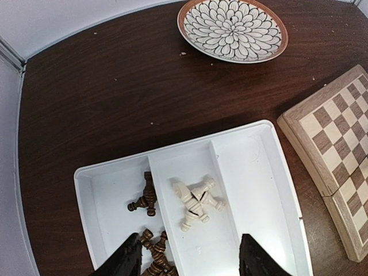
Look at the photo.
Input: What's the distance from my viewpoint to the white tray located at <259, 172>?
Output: approximately 256 millimeters
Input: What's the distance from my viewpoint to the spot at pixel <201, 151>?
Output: approximately 264 millimeters
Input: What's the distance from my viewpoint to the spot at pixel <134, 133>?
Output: approximately 278 millimeters
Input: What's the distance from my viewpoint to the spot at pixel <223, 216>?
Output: approximately 241 millimeters
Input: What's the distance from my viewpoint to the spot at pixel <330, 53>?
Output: approximately 327 millimeters
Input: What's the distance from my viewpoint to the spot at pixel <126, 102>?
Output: approximately 293 millimeters
